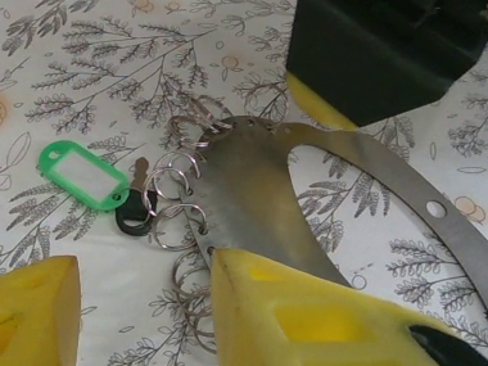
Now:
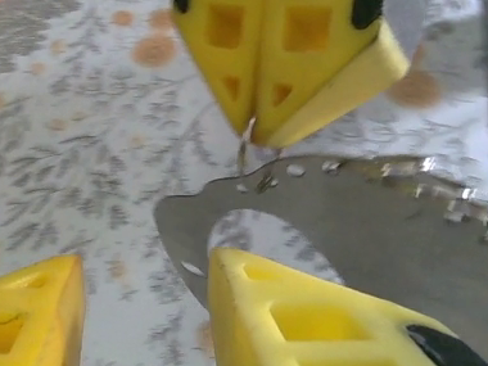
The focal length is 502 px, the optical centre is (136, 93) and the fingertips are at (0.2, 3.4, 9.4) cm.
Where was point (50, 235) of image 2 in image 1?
[83, 121]
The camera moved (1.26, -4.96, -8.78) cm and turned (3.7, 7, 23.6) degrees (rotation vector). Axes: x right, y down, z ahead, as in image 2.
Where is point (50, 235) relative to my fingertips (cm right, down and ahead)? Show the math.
Same point in image 1: (83, 121)
Lens distortion: small
With the camera's turn undone = (83, 121) rotated by (-3.7, -7, -23.6) degrees = (44, 186)
Parallax in y = 186 − 235 = -49 px
Pixels from centre = 186 − 93 = 93 px
Depth = (focal length × move down − pixels from centre × move ahead) / parallax = (502 × (-4.96) − 93 × (-8.78)) / (-49) = (-2489.92 − (-816.54)) / (-49) = -1673.38 / (-49) = 34.2 cm
Right of the camera = (x − centre x) × depth / focal length = (50 − 136) × 34.2 / 502 = -5.9 cm
Down from the camera = (y − centre y) × depth / focal length = (235 − 93) × 34.2 / 502 = 9.7 cm
Offset = (right, down, depth) − fingertips = (-5.9, 9.7, 34.2) − (0.2, 3.4, 9.4) = (-6.1, 6.3, 24.8) cm
Would the fingertips close on that exact spot? no
